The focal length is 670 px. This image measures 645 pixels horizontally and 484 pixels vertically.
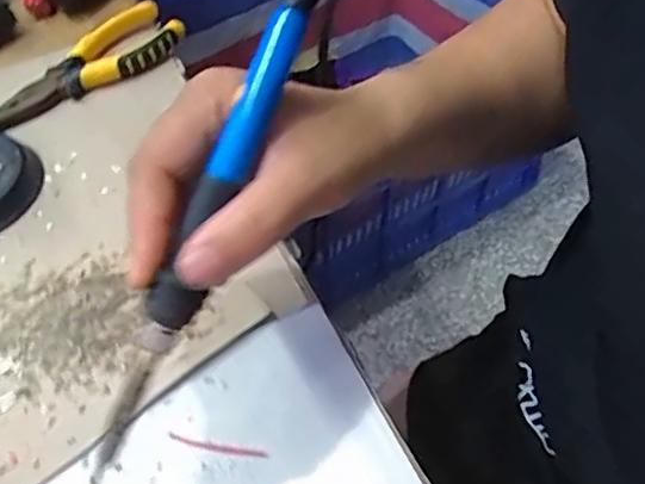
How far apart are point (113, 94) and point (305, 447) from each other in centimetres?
28.2

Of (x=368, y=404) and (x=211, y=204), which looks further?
(x=368, y=404)

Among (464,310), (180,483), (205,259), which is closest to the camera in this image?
(205,259)

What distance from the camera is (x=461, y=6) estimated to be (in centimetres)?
131.3

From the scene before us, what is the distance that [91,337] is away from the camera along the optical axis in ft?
1.112

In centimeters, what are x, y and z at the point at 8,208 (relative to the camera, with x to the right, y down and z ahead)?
(-18.5, -2.0, 38.8)

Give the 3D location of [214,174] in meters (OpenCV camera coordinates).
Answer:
(-0.038, -0.023, 0.231)

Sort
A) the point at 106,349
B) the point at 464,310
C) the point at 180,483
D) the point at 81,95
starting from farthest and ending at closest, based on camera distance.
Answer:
the point at 464,310
the point at 81,95
the point at 106,349
the point at 180,483

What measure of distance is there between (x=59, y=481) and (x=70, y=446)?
15mm

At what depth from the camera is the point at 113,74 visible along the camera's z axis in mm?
452

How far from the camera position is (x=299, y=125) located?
24.4cm

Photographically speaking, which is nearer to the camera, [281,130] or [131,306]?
[281,130]

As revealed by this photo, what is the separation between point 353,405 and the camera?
31.3 cm

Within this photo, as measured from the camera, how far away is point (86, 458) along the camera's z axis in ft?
0.993

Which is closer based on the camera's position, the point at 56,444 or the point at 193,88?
the point at 193,88

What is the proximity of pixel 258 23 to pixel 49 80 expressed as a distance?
2.803ft

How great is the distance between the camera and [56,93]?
1.448 feet

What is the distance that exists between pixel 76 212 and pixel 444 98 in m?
0.222

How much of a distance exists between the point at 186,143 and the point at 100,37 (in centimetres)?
28.5

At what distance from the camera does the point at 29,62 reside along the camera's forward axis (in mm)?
475

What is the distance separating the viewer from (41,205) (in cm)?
39.2

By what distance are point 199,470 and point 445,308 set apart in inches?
36.13

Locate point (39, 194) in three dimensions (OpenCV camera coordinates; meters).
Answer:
(-0.169, -0.028, 0.395)
